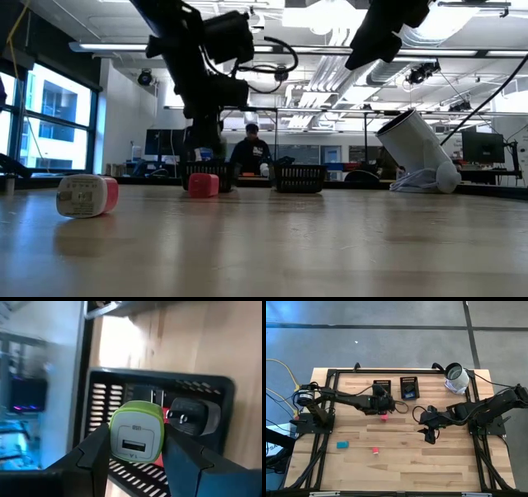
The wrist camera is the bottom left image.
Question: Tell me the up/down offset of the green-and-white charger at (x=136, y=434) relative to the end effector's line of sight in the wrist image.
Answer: Up by 0.9 centimeters

